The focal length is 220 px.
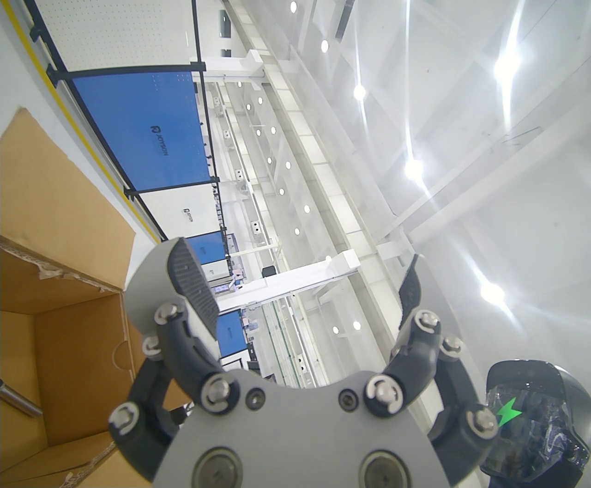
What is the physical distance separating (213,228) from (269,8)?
7964mm

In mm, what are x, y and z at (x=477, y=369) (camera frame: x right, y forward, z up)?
(3403, 4055, -2437)

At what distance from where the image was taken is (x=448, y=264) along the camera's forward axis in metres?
4.189

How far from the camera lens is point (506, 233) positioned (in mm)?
3264

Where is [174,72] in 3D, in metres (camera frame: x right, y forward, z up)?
(-1.068, 1.754, 1.425)

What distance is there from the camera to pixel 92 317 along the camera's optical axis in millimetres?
368

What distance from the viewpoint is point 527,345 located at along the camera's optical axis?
10.536 feet

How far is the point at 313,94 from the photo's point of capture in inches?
239.39

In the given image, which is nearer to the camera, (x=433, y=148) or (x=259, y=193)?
(x=433, y=148)

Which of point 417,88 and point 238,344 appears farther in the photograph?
point 238,344

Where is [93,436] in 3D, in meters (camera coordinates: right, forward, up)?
(-0.322, 0.306, -0.298)

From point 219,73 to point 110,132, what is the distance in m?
6.442

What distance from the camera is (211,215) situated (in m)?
3.447

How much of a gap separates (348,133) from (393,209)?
2246mm

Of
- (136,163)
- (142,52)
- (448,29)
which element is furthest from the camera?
(448,29)

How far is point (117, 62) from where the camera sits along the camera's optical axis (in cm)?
154.2

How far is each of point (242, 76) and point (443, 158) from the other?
22.037 ft

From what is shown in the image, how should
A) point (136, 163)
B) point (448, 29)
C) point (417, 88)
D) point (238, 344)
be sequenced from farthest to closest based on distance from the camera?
point (238, 344) → point (417, 88) → point (448, 29) → point (136, 163)

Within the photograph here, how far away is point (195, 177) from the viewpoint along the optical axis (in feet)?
8.908

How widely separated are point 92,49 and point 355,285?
585.4 centimetres

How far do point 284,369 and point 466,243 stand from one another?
616.0 cm

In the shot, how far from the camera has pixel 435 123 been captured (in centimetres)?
383.3

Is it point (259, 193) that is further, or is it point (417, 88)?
point (259, 193)
